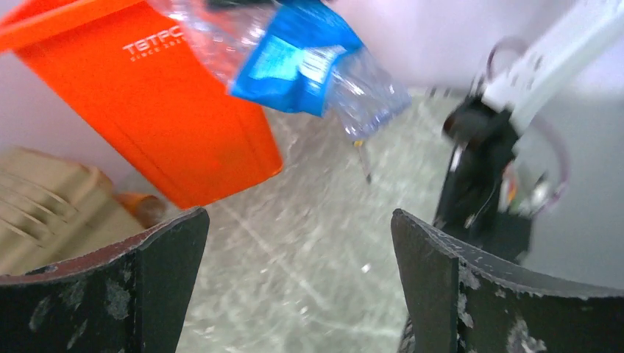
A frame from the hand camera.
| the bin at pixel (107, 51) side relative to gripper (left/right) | left |
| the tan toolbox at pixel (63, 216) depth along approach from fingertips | 14.5 cm |
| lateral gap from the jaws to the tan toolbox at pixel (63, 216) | left: 33.2 cm |
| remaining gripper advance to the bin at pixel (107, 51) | 28.9 cm |
